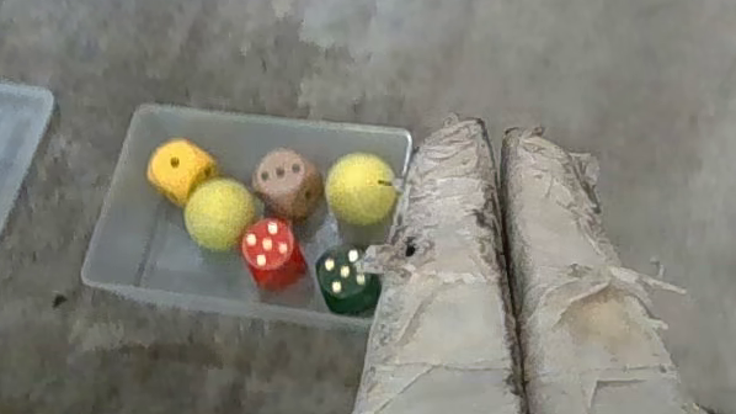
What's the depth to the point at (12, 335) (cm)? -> about 77.5 centimeters
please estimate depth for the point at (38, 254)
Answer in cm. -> about 80.5 centimeters
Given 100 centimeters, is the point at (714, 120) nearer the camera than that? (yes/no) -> yes
